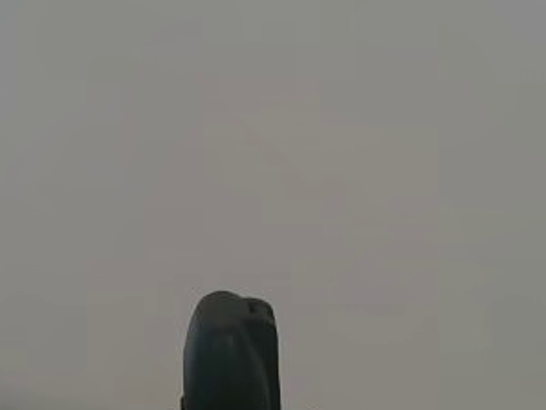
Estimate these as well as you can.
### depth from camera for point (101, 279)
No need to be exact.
583 millimetres

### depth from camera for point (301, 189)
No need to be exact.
514 millimetres

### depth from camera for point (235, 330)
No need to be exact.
153 millimetres

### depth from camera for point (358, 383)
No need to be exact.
526 millimetres

